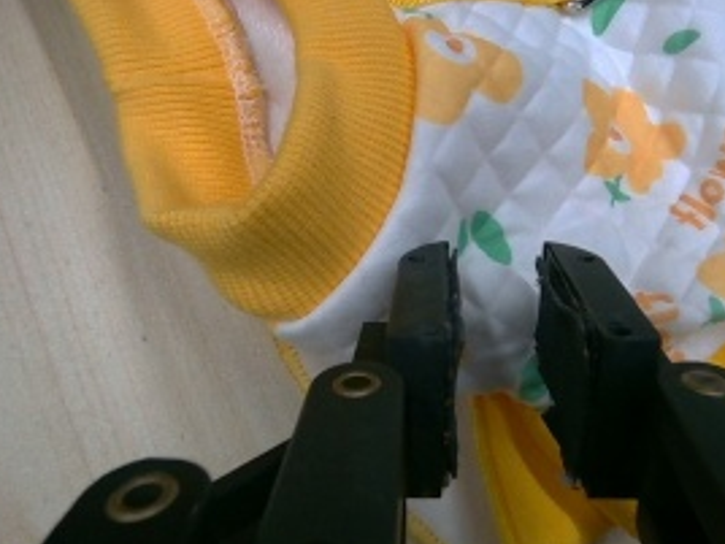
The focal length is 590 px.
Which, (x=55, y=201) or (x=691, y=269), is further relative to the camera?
(x=55, y=201)

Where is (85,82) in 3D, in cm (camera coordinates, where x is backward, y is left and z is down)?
(-14.6, 6.4, -4.5)

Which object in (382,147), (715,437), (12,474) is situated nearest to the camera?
(715,437)

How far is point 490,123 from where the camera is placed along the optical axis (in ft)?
0.365

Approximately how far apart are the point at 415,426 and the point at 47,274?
0.307 feet

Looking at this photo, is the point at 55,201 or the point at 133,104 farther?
the point at 55,201

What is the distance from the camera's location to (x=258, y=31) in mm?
107

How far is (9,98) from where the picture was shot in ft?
0.474

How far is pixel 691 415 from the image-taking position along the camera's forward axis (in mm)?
61

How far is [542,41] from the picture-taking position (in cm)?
11.4

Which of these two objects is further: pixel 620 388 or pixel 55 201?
pixel 55 201

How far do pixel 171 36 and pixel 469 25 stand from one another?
0.052m

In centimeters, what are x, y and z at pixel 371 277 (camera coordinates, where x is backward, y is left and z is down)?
(-9.1, -0.2, 0.1)

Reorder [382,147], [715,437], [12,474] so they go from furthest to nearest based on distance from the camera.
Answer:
[12,474] > [382,147] > [715,437]

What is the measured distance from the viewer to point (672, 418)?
0.204 feet

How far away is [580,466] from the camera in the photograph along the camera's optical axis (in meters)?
0.076

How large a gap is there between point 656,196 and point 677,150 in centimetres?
2.2

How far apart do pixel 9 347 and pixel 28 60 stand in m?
0.068

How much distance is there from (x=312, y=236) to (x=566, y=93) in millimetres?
75

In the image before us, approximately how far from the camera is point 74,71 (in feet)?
0.483

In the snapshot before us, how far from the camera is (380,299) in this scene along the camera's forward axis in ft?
0.303

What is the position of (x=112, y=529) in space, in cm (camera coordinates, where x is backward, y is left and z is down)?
(-5.8, 2.2, 2.3)
